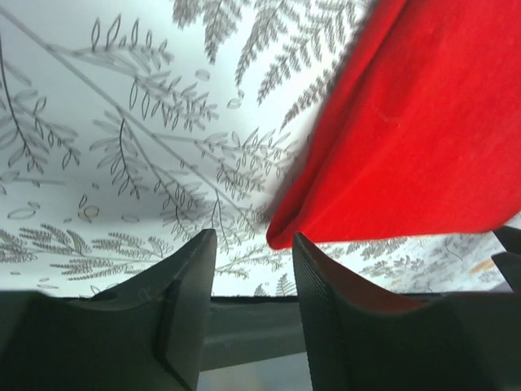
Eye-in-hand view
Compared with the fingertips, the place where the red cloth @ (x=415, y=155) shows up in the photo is higher.
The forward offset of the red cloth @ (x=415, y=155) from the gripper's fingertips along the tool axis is 4 cm.
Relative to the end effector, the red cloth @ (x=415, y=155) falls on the right.
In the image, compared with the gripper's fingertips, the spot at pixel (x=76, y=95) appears higher.
